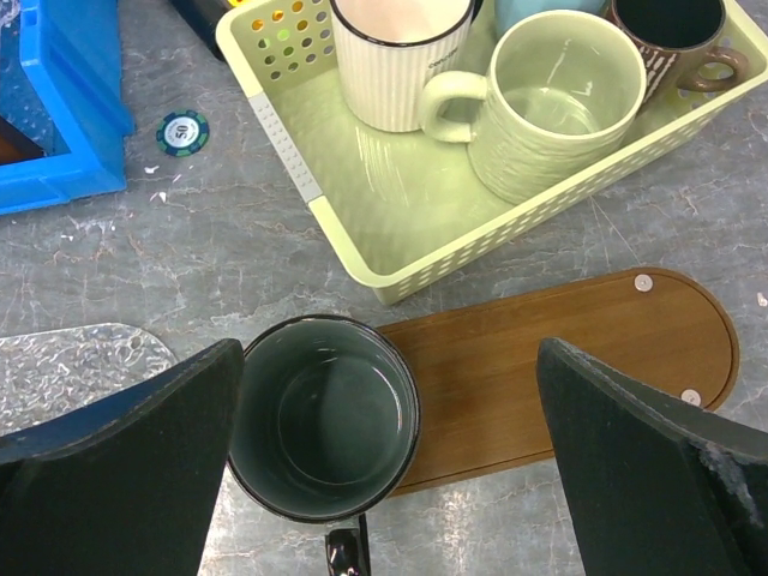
Input: how far sideways is the pale green basket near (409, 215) from the tool tip
Output: 1.2 cm right
Input: Could you work out how far sideways the hand needs to shift to line up with the tray near (653, 329)?
Output: 16.4 cm right
Input: Forward gap along the gripper's pointing direction between gripper tips and the tray near (653, 329)?
Output: 10.4 cm
Input: How far sideways must you move the gripper to be aligned with the blue bin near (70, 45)?
Output: 20.0 cm left
Input: how much left or right till im lined up with the grey-green mug near (328, 420)
Output: 3.8 cm left
